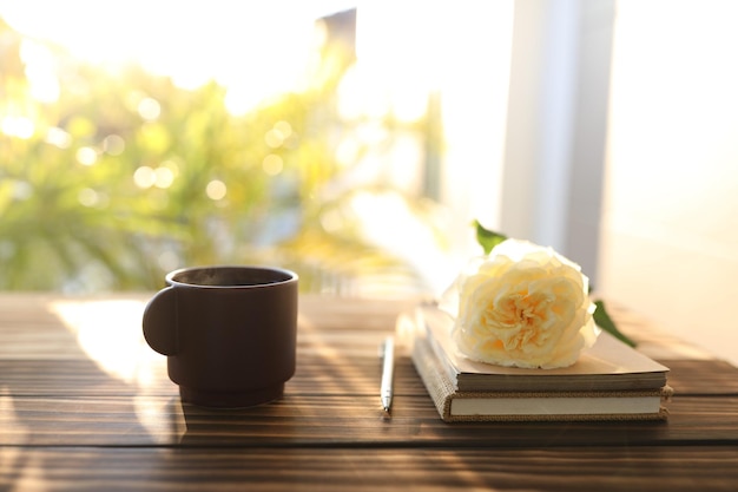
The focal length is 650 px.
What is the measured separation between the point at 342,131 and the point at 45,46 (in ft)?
3.05

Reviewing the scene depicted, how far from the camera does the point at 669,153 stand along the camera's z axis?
103 cm

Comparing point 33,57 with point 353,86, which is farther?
point 353,86

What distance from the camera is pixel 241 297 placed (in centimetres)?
48

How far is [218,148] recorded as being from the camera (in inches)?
81.4

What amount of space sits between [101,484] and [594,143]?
1.19 metres

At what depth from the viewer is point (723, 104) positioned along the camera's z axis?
2.87ft

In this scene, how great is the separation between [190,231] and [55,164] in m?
0.43

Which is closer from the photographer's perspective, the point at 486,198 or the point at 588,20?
the point at 588,20

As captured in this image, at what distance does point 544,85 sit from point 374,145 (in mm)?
687

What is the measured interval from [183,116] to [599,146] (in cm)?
137

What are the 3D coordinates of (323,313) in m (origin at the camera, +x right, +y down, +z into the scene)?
(-0.06, 0.09, 0.84)

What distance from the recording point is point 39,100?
1922 millimetres

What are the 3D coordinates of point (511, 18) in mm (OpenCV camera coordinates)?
(348, -557, 1596)

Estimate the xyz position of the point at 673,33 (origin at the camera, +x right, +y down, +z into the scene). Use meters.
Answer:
(0.48, -0.33, 1.02)

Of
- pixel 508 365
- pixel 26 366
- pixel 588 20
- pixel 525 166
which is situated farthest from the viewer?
pixel 525 166

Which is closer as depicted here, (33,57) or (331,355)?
(331,355)

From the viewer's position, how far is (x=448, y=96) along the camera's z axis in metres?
2.31

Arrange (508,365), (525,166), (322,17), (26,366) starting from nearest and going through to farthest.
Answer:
(508,365) → (26,366) → (525,166) → (322,17)

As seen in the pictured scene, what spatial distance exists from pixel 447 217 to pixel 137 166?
1.09 m

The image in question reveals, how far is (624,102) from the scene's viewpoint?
3.94ft

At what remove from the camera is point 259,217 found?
220 cm

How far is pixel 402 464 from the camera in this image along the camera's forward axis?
0.41 m
